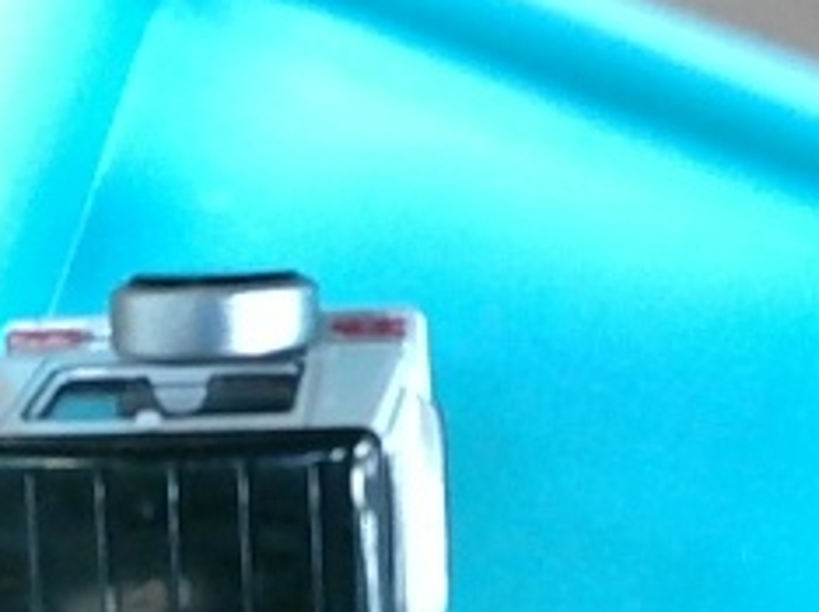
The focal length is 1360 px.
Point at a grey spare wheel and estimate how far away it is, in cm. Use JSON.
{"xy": [215, 312], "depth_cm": 14.4}
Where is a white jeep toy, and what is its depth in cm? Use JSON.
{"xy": [236, 561], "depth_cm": 12.2}
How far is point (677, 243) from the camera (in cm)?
30.1
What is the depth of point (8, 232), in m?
0.269
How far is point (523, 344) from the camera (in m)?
0.306
